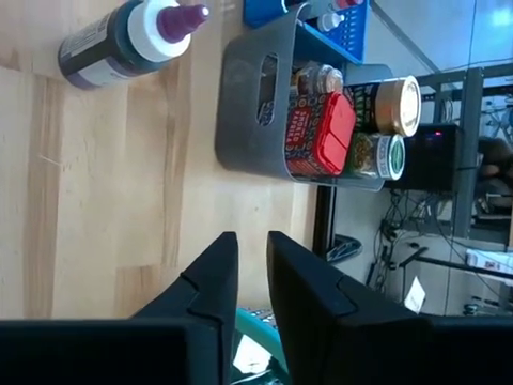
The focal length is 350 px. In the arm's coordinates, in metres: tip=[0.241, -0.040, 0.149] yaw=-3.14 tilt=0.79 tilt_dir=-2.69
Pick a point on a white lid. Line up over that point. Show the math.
White lid: at (154, 47)
Where the gripper would land: (76, 209)
Error right in the image ≈ 0.003 m
Error up in the image ≈ 0.082 m
Image right, in the arm's axes = (cos(yaw), sin(yaw)) = (cos(-3.14), sin(-3.14)) = (-1.000, -0.002)
Image up, in the arm's axes = (-sin(yaw), cos(yaw)) = (0.002, -1.000)
Move = error right · image right + error up · image up = 0.003 · (-1.000, -0.002) + 0.082 · (0.002, -1.000) = (-0.003, -0.082) m
Goal = tip + move = (0.241, -0.040) + (-0.003, -0.082) = (0.238, -0.122) m
Length of the move = √((-0.003)² + (-0.082)²) = 0.082 m
Lined up before the move (within 0.02 m)? 0.082 ≥ 0.02, so no
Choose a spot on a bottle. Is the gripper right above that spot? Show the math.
Bottle: at (125, 47)
Where the gripper would land: (76, 209)
Error right in the image ≈ -0.004 m
Error up in the image ≈ 0.084 m
Image right, in the arm's axes = (cos(yaw), sin(yaw)) = (cos(-3.14), sin(-3.14)) = (-1.000, -0.002)
Image up, in the arm's axes = (-sin(yaw), cos(yaw)) = (0.002, -1.000)
Move = error right · image right + error up · image up = -0.004 · (-1.000, -0.002) + 0.084 · (0.002, -1.000) = (0.004, -0.084) m
Goal = tip + move = (0.241, -0.040) + (0.004, -0.084) = (0.245, -0.124) m
Length of the move = √(0.004² + (-0.084)²) = 0.084 m
Lined up (within 0.02 m)? 0.084 ≥ 0.02, so no
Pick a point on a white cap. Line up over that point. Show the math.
White cap: at (329, 20)
Where the gripper would land: (76, 209)
Error right in the image ≈ 0.246 m
Error up in the image ≈ 0.186 m
Image right, in the arm's axes = (cos(yaw), sin(yaw)) = (cos(-3.14), sin(-3.14)) = (-1.000, -0.002)
Image up, in the arm's axes = (-sin(yaw), cos(yaw)) = (0.002, -1.000)
Move = error right · image right + error up · image up = 0.246 · (-1.000, -0.002) + 0.186 · (0.002, -1.000) = (-0.246, -0.186) m
Goal = tip + move = (0.241, -0.040) + (-0.246, -0.186) = (-0.005, -0.226) m
Length of the move = √((-0.246)² + (-0.186)²) = 0.308 m
Lined up before the move (within 0.02 m)? 0.308 ≥ 0.02, so no
